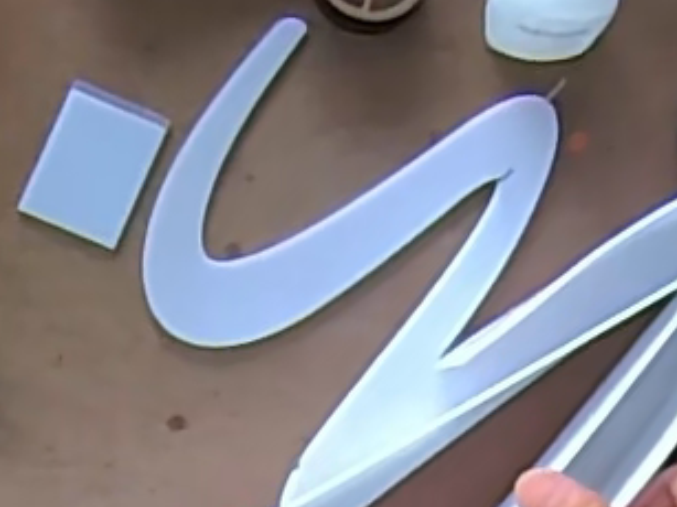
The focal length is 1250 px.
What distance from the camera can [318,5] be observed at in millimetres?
484

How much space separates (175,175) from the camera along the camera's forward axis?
0.471 meters

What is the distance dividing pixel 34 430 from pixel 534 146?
21.8 centimetres

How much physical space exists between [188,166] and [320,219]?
5.4 cm

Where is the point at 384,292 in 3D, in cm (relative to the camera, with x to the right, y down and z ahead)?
(1.8, 1.5, 47.8)

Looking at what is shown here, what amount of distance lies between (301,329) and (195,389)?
4.6 centimetres

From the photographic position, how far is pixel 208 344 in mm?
464

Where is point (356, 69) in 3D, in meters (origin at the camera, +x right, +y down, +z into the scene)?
(0.007, -0.071, 0.485)

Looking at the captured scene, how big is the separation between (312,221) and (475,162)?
0.221ft

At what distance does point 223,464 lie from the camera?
463 mm

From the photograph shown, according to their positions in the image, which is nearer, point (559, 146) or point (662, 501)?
point (662, 501)

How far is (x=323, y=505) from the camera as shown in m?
0.457

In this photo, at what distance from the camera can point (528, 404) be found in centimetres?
47.7

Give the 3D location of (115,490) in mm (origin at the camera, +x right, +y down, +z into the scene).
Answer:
(-82, 87, 456)

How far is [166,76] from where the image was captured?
48.2 centimetres

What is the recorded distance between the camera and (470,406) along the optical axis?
0.469 m

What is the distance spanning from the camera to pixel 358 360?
0.473 m

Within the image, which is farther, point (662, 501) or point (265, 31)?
point (265, 31)

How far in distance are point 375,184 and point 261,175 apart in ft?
0.145

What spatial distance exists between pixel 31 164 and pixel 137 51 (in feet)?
0.195
